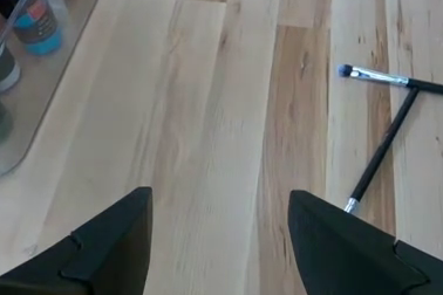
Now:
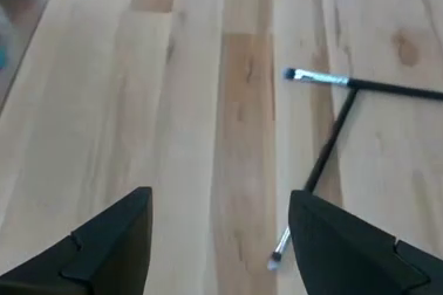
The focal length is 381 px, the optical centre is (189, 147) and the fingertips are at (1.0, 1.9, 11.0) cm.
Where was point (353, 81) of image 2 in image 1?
[413, 82]
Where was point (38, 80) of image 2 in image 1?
[91, 63]
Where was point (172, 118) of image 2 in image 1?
[222, 109]
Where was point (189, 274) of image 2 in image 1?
[231, 267]
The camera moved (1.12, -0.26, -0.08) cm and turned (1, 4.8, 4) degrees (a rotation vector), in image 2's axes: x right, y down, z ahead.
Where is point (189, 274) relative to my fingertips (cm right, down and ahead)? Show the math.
Match in image 1: (231, 267)
Lens distortion: small
Without the rotation = (231, 267) rotated by (-1, -4.8, -4) degrees = (208, 271)
Disparity in x = 208 - 189 = 19 px
Pixels from centre = 208 - 189 = 19 px
Depth = (focal length · move right - pixels from centre · move ahead) / disparity = (381 · 1.12 - 19 · (-0.08)) / 19 = (426.72 - (-1.52)) / 19 = 428.24 / 19 = 22.5 cm
Right of the camera = (x - centre x) · depth / focal length = (189 - 189) · 22.5 / 381 = 0.0 cm
Down from the camera = (y - centre y) · depth / focal length = (274 - 147) · 22.5 / 381 = 7.5 cm
Offset = (right, down, depth) - fingertips = (0.0, 7.5, 22.5) - (1.0, 1.9, 11.0) = (-1.0, 5.6, 11.5) cm
Between the fingers? no
